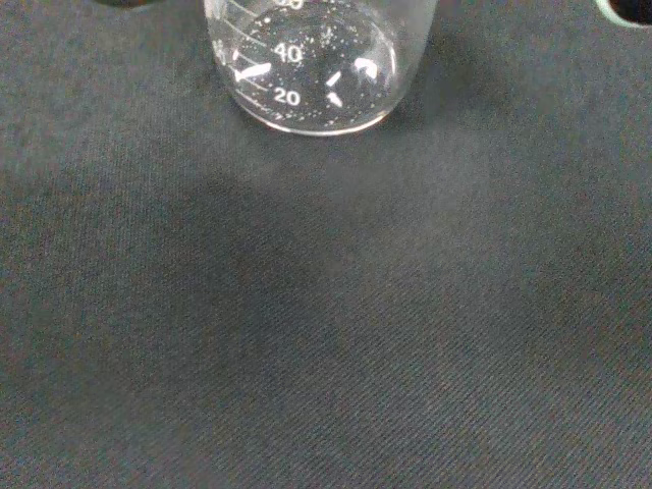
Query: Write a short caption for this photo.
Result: Glass beaker on dark fabric
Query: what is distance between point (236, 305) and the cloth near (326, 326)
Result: 1.8 centimeters
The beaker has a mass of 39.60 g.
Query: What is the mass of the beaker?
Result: The beaker has a mass of 39.60 g.
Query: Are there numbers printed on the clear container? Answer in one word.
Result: Yes
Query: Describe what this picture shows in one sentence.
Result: A clear beaker with white markings and small droplets or specks inside stands on a dark woven cloth, with the edges of other objects just visible in the top corners.
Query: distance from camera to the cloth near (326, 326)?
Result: 12.4 centimeters
